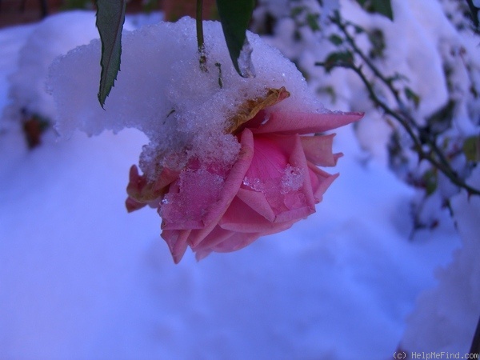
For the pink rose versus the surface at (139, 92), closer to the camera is the pink rose.
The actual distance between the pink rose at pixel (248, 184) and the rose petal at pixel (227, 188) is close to 10 millimetres.
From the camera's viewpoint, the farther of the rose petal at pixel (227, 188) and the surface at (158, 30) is the surface at (158, 30).
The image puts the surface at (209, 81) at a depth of 246 millimetres.
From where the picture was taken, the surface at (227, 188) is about 225 millimetres away.
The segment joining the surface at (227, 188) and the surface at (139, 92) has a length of 69 millimetres.
